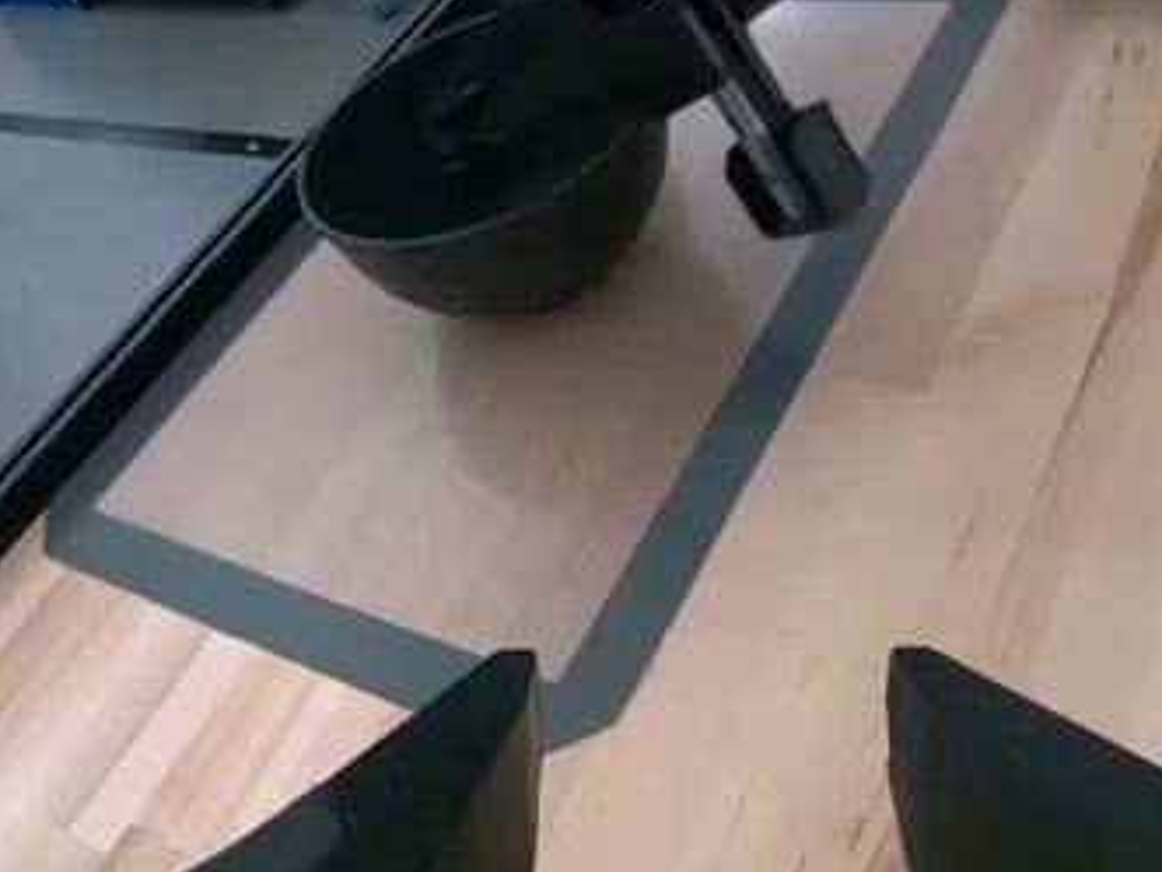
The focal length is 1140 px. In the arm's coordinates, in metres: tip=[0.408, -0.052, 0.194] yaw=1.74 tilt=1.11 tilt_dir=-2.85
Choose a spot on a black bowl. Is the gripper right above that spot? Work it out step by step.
Black bowl: at (488, 236)
Going straight down, the gripper lands: below the image
Gap right in the image: about -0.085 m
Gap up in the image: about 0.273 m
Image right, in the arm's axes = (cos(yaw), sin(yaw)) = (cos(1.74), sin(1.74)) = (-0.168, 0.986)
Image up, in the arm's axes = (-sin(yaw), cos(yaw)) = (-0.986, -0.168)
Move = gap right * image right + gap up * image up = -0.085 * (-0.168, 0.986) + 0.273 * (-0.986, -0.168) = (-0.255, -0.130) m
Target = tip + move = (0.408, -0.052) + (-0.255, -0.130) = (0.153, -0.182) m
Distance to move = sqrt((-0.255)^2 + (-0.130)^2) = 0.286 m
Lined up (within 0.02 m)? 0.286 >= 0.02, so no
